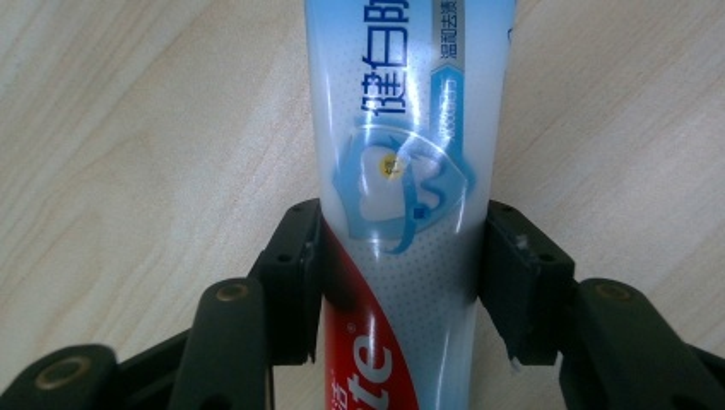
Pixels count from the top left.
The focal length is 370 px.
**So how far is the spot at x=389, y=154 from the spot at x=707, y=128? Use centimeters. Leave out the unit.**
9.6

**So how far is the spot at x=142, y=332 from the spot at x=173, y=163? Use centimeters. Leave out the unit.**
5.8

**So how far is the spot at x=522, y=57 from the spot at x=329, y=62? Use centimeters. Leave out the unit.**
5.7

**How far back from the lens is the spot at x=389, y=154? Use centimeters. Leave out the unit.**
8.0

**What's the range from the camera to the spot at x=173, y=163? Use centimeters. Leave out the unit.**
11.1

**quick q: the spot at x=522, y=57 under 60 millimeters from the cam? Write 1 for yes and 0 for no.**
0

